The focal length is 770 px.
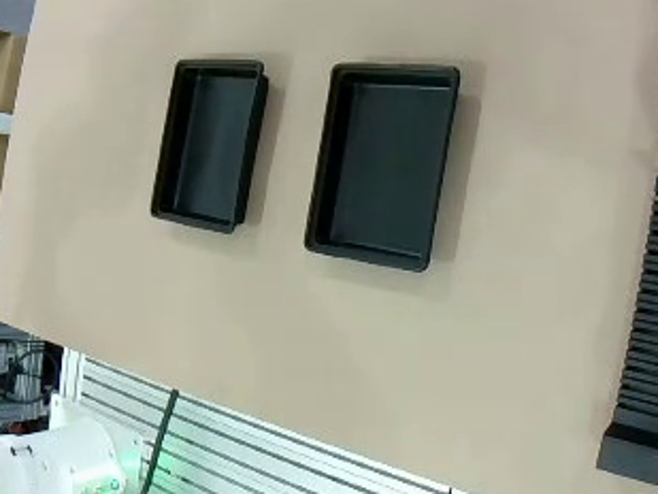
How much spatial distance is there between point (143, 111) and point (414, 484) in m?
0.57

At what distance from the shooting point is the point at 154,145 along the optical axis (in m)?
0.94

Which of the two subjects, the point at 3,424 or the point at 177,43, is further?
the point at 3,424

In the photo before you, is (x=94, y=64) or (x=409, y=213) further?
(x=94, y=64)

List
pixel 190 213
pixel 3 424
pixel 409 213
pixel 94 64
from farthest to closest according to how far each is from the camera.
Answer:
pixel 3 424 > pixel 94 64 > pixel 190 213 > pixel 409 213

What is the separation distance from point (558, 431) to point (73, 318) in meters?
0.68

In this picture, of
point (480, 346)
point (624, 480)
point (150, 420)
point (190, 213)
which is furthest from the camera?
point (150, 420)

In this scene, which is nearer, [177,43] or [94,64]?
[177,43]

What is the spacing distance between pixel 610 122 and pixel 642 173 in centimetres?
5.3

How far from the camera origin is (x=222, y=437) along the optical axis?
101.9 cm

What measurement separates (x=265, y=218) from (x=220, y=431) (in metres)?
0.35

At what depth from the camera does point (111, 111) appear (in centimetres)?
98.8

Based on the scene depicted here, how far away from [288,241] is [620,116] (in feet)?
1.20

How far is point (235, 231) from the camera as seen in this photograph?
33.51 inches

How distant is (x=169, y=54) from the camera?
3.055 feet

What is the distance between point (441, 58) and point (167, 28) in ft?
1.30

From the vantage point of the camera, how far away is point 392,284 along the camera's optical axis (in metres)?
0.73

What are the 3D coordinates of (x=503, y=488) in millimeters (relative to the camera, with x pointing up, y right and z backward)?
(-217, 158, -653)

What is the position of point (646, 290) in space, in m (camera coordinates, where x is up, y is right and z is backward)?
(-0.032, 0.254, -0.575)

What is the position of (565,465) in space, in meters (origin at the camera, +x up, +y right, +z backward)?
(-0.188, 0.206, -0.622)

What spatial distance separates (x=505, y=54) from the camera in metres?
0.68

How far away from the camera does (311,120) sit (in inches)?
31.49

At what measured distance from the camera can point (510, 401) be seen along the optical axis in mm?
657
